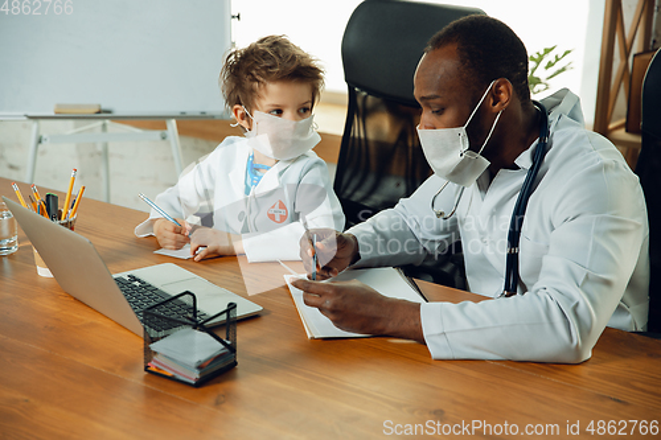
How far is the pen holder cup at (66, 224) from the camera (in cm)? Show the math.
Endpoints: (76, 215), (48, 277)
Real span ≈ 13.1 cm
Apparent span = sqrt((76 - 48)^2 + (277 - 215)^2) = 68 px
Focal length ≈ 560 px
Depth = focal length * real span / apparent span = 560 * 13.1 / 68 = 107.9 cm
